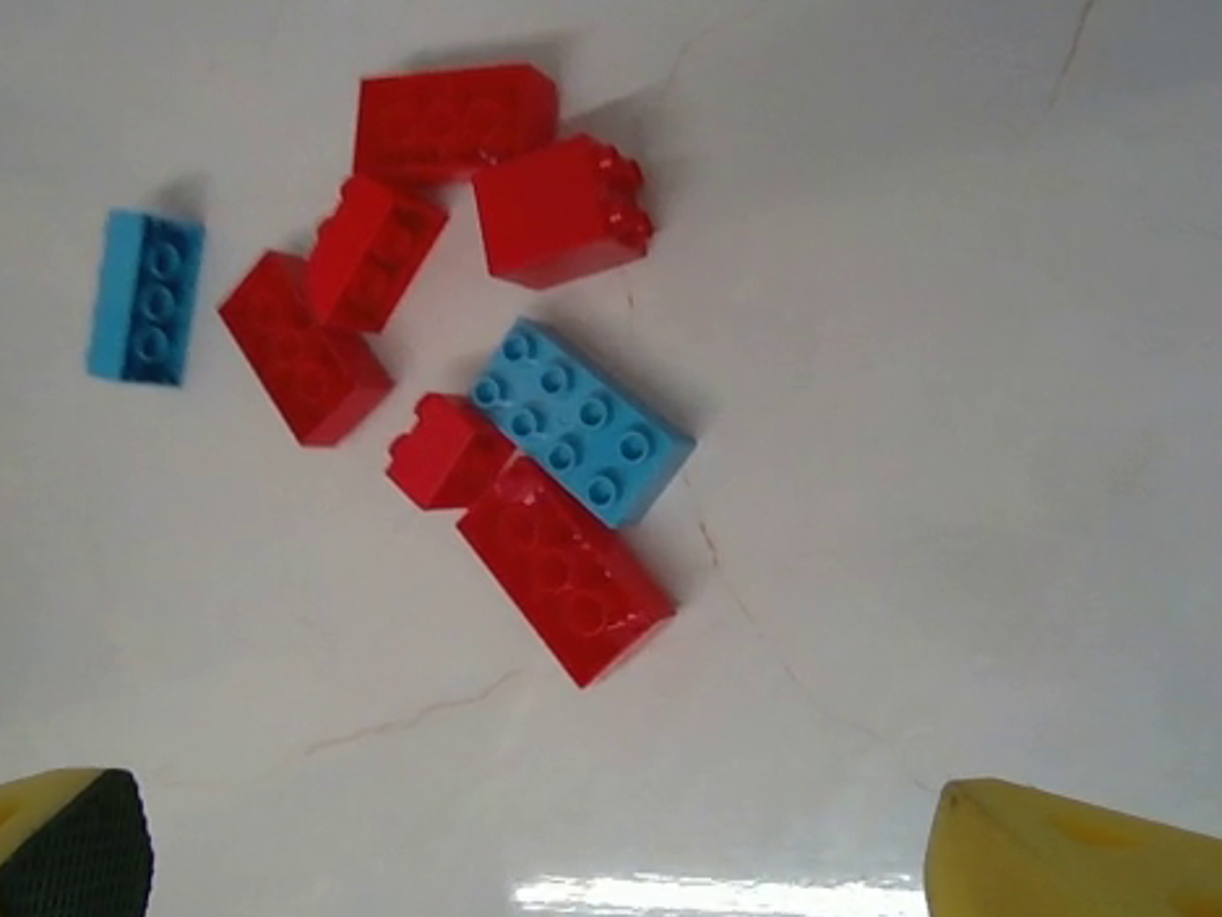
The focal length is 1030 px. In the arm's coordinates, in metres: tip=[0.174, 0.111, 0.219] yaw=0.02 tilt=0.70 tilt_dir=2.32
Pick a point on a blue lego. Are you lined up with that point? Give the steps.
Blue lego: pixel (613, 454)
Spot straight below the gripper: (904, 607)
Gap right in the picture ≈ -0.075 m
Gap up in the picture ≈ 0.041 m
Picture right, in the arm's axes = (cos(yaw), sin(yaw)) = (cos(0.02), sin(0.02)) = (1.000, 0.020)
Picture up, in the arm's axes = (-sin(yaw), cos(yaw)) = (-0.020, 1.000)
Move = gap right × picture right + gap up × picture up = -0.075 × (1.000, 0.020) + 0.041 × (-0.020, 1.000) = (-0.076, 0.040) m
Target = tip + move = (0.174, 0.111) + (-0.076, 0.040) = (0.098, 0.151) m
Distance to move = √((-0.076)² + 0.040²) = 0.086 m
Lined up (within 0.02 m)? 0.086 ≥ 0.02, so no
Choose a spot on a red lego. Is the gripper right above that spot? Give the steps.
Red lego: pixel (324, 376)
Spot straight below the gripper: (904, 607)
Gap right in the picture ≈ -0.180 m
Gap up in the picture ≈ 0.069 m
Picture right, in the arm's axes = (cos(yaw), sin(yaw)) = (cos(0.02), sin(0.02)) = (1.000, 0.020)
Picture up, in the arm's axes = (-sin(yaw), cos(yaw)) = (-0.020, 1.000)
Move = gap right × picture right + gap up × picture up = -0.180 × (1.000, 0.020) + 0.069 × (-0.020, 1.000) = (-0.181, 0.065) m
Target = tip + move = (0.174, 0.111) + (-0.181, 0.065) = (-0.007, 0.176) m
Distance to move = √((-0.181)² + 0.065²) = 0.192 m
Lined up (within 0.02 m)? 0.192 ≥ 0.02, so no
